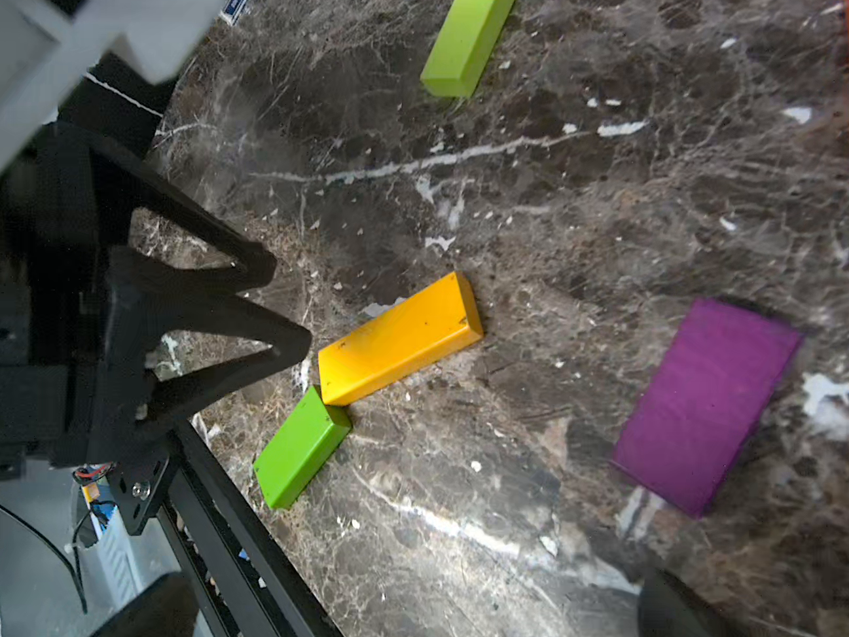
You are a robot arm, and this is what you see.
Input: Edge to edge, how wide is the yellow block at (424,328)?
Output: 31 mm
Input: how long is the thing, the purple block at (695,416)
Output: 58 mm
Input: How far away does the yellow block at (424,328) sit from the point where this was shot?
Output: 203 mm
